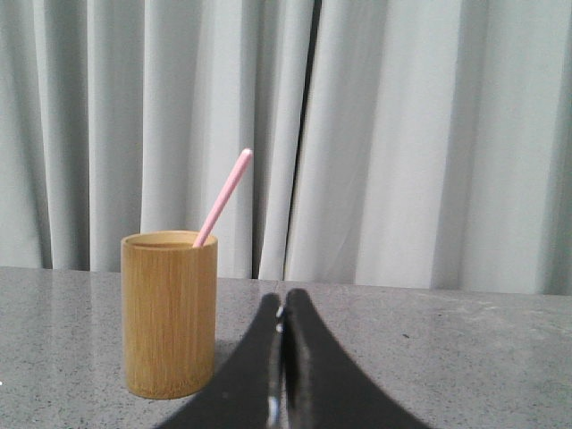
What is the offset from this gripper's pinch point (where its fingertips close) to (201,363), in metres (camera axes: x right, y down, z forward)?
(-0.074, 0.107, 0.270)

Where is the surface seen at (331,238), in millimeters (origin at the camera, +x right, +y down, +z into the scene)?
(80, 57, 733)

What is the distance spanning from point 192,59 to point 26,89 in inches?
10.86

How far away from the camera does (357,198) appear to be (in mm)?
736

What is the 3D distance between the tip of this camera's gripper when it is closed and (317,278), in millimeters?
627

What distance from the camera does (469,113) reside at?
69.4 cm

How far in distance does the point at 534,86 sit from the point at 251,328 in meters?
0.73

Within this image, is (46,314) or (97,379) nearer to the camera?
(97,379)

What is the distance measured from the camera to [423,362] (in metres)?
0.46

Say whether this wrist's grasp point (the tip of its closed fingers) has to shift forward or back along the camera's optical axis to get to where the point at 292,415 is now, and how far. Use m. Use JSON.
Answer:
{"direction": "back", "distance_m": 0.039}

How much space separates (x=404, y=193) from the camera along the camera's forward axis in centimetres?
71.1

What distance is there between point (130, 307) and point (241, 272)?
364mm

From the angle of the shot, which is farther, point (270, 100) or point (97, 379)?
point (270, 100)

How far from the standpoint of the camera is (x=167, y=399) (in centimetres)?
37.4

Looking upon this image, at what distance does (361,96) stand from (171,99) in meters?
0.30

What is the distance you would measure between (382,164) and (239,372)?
26.65 inches

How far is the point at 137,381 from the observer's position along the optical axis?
1.232ft

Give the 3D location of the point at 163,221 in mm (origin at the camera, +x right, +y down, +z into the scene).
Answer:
(-200, 28, 734)

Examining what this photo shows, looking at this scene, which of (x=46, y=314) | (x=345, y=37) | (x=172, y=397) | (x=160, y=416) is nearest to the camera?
(x=160, y=416)

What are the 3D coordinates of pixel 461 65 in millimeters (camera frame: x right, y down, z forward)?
(266, -206, 662)

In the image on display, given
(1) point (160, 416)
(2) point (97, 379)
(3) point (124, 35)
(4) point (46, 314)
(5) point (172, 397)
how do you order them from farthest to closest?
(3) point (124, 35) > (4) point (46, 314) > (2) point (97, 379) > (5) point (172, 397) > (1) point (160, 416)

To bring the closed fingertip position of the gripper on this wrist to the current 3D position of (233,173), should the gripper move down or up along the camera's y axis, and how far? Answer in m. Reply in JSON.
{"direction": "up", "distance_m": 0.056}

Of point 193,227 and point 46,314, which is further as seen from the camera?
point 193,227

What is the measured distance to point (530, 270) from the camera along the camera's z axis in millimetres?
708

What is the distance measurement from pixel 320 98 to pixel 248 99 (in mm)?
114

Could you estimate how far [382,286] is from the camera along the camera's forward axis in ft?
2.42

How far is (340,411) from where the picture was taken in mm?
64
